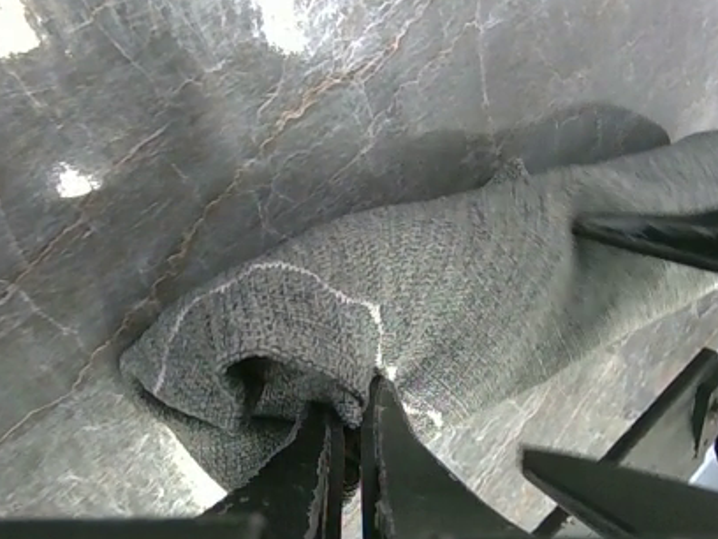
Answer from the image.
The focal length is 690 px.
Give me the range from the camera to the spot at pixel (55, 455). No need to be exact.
approximately 14 cm
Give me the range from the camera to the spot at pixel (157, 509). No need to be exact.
approximately 16 cm
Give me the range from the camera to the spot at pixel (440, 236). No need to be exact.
approximately 16 cm
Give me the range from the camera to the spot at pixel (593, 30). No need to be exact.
approximately 22 cm
